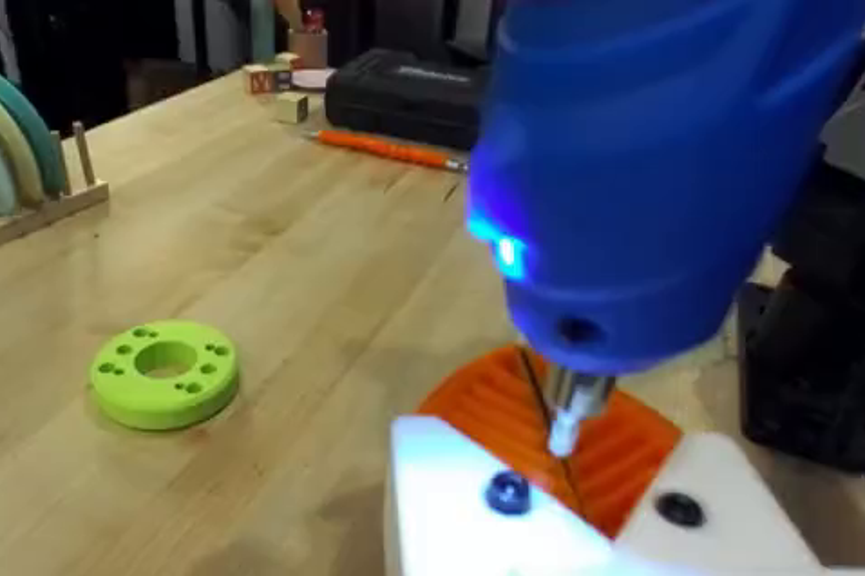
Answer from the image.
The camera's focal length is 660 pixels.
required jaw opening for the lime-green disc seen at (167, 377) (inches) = 3
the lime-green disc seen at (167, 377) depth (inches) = 17
